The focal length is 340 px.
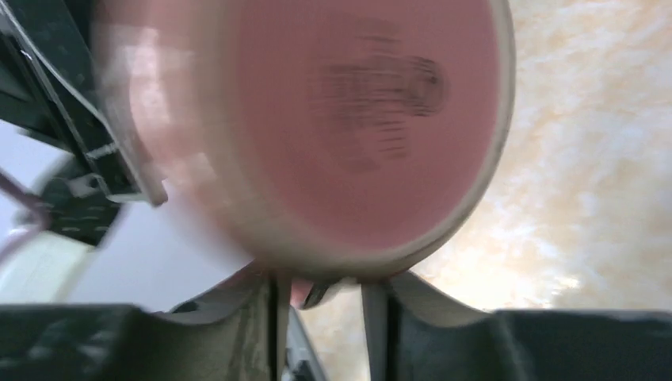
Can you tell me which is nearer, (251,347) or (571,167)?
(251,347)

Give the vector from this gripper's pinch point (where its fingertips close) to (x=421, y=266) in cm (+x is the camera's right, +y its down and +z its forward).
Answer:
(12.2, 8.1, 32.7)

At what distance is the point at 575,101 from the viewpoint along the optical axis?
0.362 m

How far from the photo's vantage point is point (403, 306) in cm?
7.4

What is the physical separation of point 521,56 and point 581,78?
98 mm

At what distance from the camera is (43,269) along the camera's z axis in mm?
275

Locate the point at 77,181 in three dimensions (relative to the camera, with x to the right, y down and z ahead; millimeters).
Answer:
(-182, -8, 238)

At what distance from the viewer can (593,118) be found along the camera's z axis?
34.0 centimetres

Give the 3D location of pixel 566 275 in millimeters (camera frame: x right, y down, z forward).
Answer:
(214, 76, 316)

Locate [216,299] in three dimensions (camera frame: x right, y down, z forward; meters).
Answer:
(-0.027, 0.025, 0.079)

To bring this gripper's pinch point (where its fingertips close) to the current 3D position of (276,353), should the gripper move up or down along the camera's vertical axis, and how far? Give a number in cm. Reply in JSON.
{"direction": "down", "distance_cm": 2.9}

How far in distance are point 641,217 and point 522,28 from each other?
0.297 meters

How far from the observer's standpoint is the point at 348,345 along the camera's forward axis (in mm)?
558

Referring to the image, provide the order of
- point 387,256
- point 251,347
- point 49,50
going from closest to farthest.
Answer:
point 251,347 → point 387,256 → point 49,50

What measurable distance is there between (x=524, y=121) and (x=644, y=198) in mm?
156

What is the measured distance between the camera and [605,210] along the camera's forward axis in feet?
1.003

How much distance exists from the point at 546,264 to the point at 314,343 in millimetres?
453

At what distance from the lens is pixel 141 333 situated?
0.037 metres

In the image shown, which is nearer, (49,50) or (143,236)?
(49,50)

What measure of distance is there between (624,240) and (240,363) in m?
0.344

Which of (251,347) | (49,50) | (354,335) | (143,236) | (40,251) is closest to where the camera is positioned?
(251,347)

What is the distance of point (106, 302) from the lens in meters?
0.673

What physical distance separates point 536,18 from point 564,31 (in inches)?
2.23

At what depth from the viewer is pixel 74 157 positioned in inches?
6.82

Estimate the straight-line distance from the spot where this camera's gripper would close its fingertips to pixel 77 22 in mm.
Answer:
152

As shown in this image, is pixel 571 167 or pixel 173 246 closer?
pixel 571 167

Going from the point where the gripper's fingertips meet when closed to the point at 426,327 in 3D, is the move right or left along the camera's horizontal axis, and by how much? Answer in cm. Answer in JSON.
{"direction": "right", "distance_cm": 1.7}
